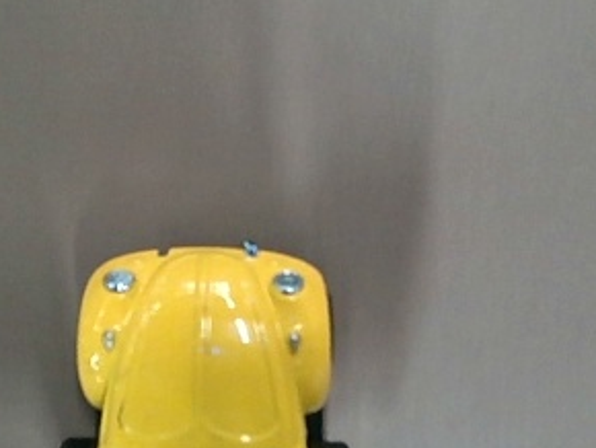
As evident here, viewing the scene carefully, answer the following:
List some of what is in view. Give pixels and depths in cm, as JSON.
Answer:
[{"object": "car", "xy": [200, 440], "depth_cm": 13.1}]

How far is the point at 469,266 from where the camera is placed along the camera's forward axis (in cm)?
15.9

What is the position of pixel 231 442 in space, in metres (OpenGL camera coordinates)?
(-0.011, -0.036, -0.132)

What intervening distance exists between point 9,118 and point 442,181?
0.278ft

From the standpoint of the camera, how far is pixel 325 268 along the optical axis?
15.8cm

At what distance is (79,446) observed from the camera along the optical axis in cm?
15.1

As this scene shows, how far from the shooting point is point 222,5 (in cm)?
14.9

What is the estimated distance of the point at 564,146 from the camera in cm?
15.6

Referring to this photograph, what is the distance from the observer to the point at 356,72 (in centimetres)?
15.2

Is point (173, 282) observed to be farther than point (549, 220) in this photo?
No

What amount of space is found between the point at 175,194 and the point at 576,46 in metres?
0.08

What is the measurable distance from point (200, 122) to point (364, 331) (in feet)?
0.17

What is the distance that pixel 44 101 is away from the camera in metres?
0.15

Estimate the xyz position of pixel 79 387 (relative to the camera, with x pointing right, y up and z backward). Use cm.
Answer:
(-4.4, -3.3, -15.9)

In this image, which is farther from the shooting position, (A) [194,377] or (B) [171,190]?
(B) [171,190]

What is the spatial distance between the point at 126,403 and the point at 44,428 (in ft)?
0.12

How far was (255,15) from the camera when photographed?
5.87 inches
